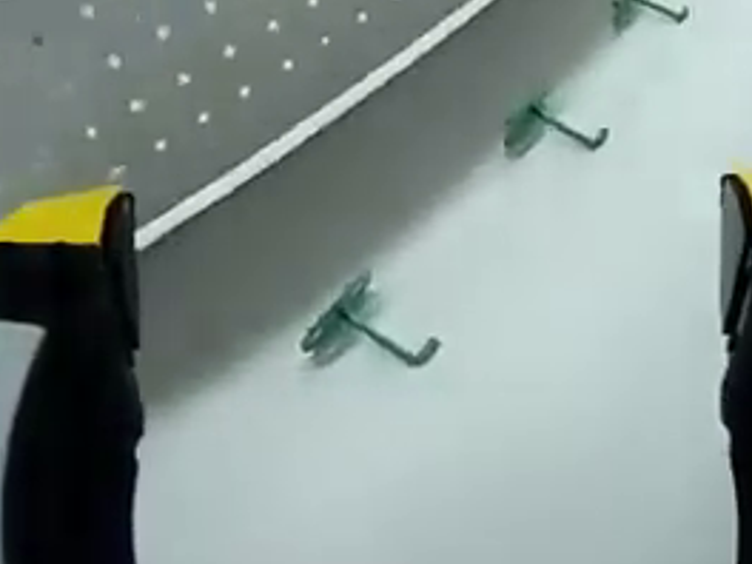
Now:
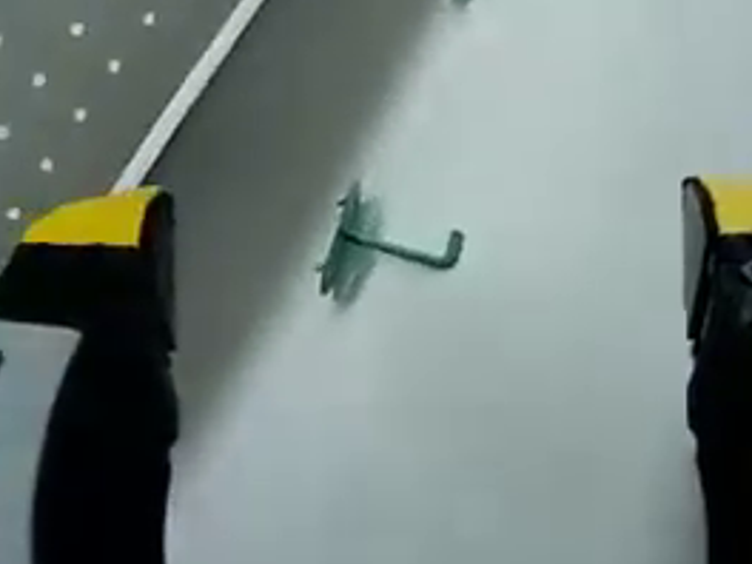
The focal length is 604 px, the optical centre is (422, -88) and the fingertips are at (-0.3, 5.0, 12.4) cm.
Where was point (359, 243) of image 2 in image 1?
[350, 323]
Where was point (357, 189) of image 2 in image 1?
[367, 278]
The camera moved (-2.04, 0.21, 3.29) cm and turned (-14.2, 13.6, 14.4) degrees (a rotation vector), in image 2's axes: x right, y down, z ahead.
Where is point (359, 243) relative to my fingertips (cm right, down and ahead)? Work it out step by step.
Match in image 1: (350, 323)
Lens distortion: too large to triangulate
Depth by eye: about 19.4 cm
Right of the camera: about -2.3 cm
Down from the camera: about 12.0 cm
Offset = (right, down, depth) - fingertips = (-2.3, 12.0, 19.4) - (-0.3, 5.0, 12.4) = (-2.0, 7.0, 7.0) cm
Would the fingertips close on that exact spot? no
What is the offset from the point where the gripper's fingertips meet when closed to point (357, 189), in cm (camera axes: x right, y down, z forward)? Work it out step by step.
Match in image 1: (367, 278)
Lens distortion: too large to triangulate
Depth by eye: about 20.4 cm
Right of the camera: about -2.4 cm
Down from the camera: about 10.2 cm
Offset = (right, down, depth) - fingertips = (-2.4, 10.2, 20.4) - (-0.3, 5.0, 12.4) = (-2.1, 5.2, 8.0) cm
Would the fingertips close on that exact spot? no
